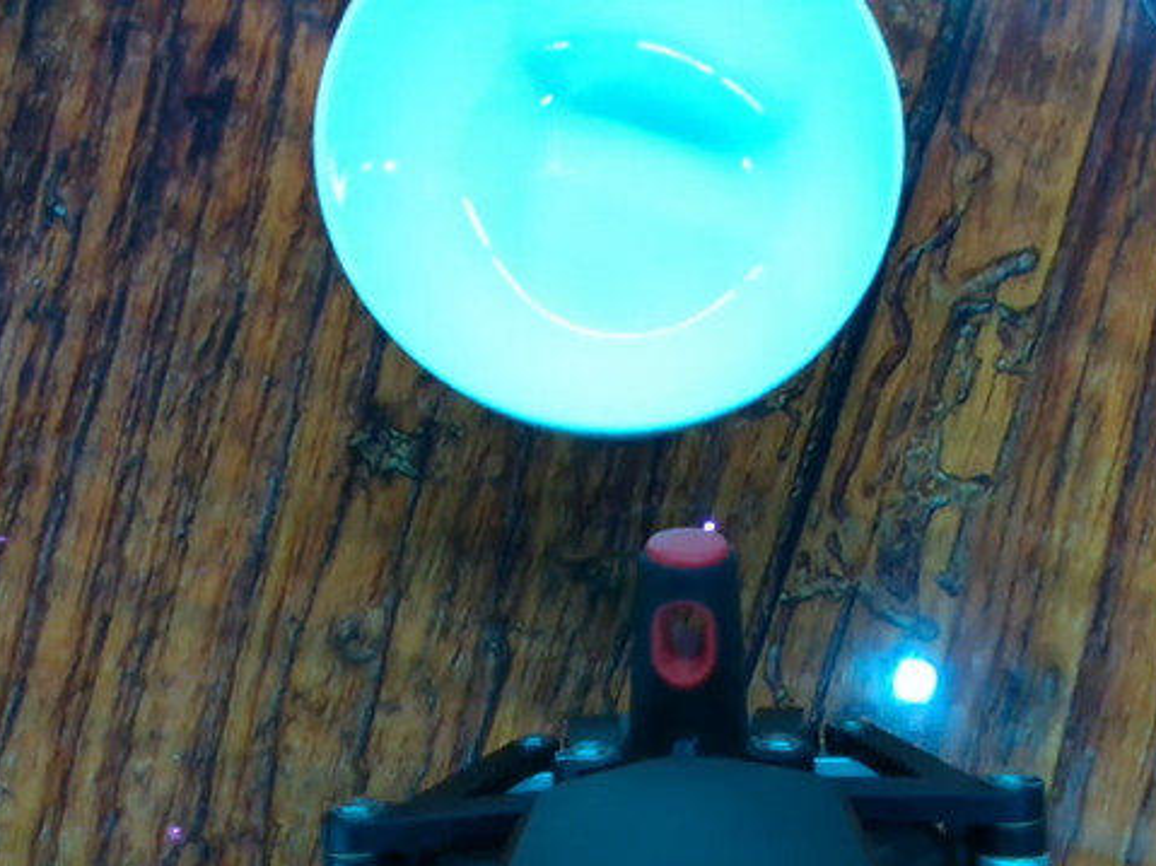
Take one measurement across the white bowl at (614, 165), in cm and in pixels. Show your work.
Actual span ≈ 15.0 cm
Edge pixels: (324, 217), (894, 217)
Span in the image = 894 - 324 = 570 px
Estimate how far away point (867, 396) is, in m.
0.362
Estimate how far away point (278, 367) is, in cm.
35.3
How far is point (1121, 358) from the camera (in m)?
0.367
